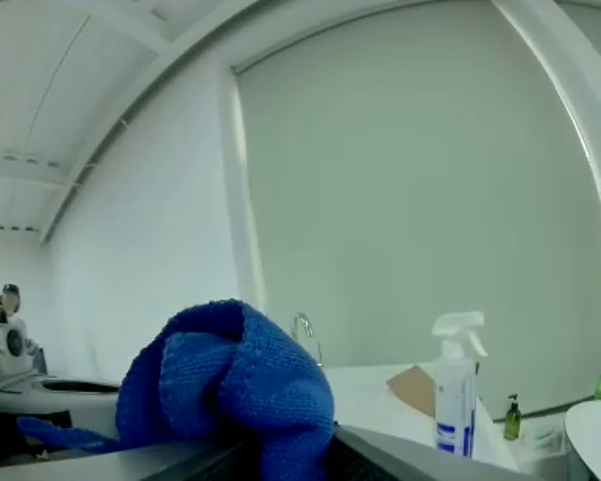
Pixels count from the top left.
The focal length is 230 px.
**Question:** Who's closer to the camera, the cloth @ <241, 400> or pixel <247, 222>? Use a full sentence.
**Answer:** Out of the cloth @ <241, 400> and pixel <247, 222>, closest to the camera is the cloth @ <241, 400>.

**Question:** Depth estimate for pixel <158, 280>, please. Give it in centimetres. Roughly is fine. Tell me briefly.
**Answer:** The photo places pixel <158, 280> at a depth of 113 cm.

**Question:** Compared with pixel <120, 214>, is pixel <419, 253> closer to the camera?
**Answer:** yes

